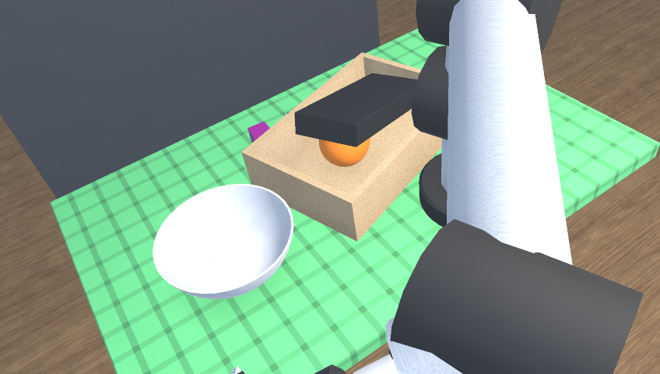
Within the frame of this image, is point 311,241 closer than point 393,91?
Yes

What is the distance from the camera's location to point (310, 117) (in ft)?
2.38

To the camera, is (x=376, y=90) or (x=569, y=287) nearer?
(x=569, y=287)

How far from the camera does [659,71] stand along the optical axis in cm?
212.3

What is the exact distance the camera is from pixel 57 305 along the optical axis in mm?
1685

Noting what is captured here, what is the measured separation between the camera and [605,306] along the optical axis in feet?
0.99

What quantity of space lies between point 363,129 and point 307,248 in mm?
178

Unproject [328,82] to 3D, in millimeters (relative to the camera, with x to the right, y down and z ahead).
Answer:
(-2, -171, 897)

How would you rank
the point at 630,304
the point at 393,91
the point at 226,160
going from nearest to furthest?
the point at 630,304 → the point at 393,91 → the point at 226,160

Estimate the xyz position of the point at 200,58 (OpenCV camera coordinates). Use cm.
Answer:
(-26.3, -26.0, 111.5)

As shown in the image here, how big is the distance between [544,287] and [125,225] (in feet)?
2.19

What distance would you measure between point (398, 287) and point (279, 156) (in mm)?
293

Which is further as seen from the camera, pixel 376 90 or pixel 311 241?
pixel 376 90

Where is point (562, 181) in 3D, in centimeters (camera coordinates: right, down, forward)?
(32.8, -0.8, 77.6)

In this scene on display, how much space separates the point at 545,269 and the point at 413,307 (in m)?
0.08

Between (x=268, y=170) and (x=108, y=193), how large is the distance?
0.953ft

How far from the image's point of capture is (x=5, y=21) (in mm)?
888

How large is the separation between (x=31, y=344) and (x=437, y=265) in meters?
1.62

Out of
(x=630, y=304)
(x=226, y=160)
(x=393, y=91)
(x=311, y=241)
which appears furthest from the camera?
(x=226, y=160)

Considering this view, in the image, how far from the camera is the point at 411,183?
812mm

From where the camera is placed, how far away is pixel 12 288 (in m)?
1.76

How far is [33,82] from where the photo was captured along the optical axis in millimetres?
963

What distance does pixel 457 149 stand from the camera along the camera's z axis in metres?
0.43
